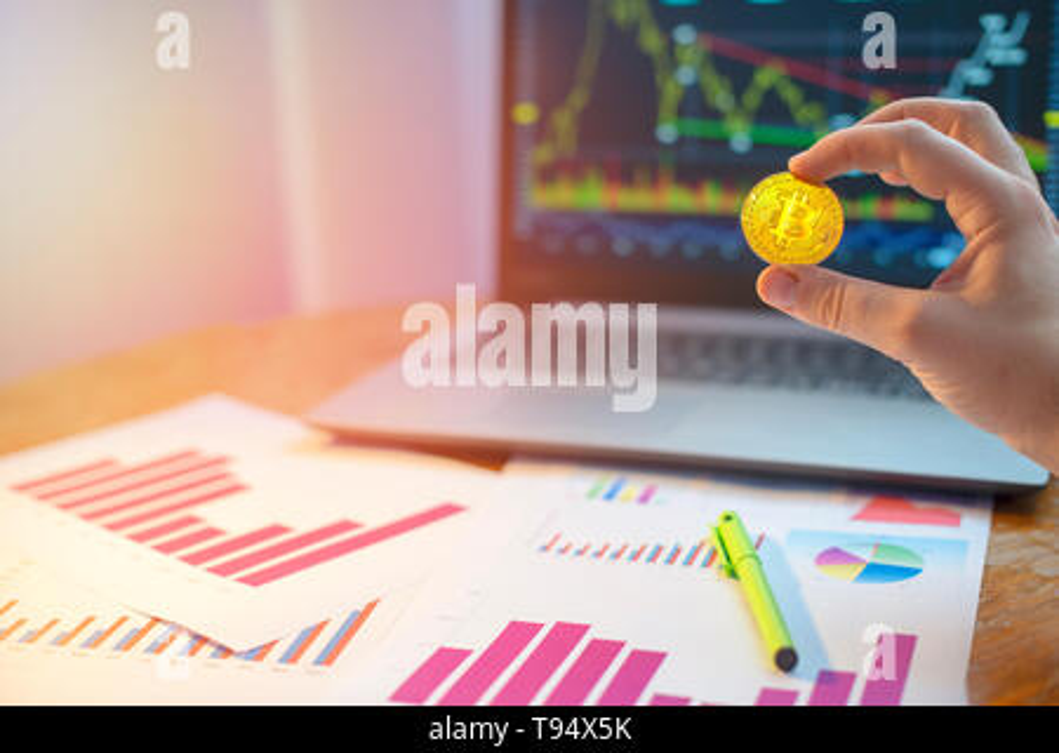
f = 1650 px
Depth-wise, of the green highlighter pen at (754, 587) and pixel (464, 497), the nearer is the green highlighter pen at (754, 587).
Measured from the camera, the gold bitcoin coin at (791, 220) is 26 inches away.
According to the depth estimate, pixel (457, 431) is 32 inches from the camera.
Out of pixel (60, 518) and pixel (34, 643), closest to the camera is pixel (34, 643).
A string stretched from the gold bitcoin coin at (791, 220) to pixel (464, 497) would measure 8 inches.
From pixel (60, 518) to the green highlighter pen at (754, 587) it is 12 inches.
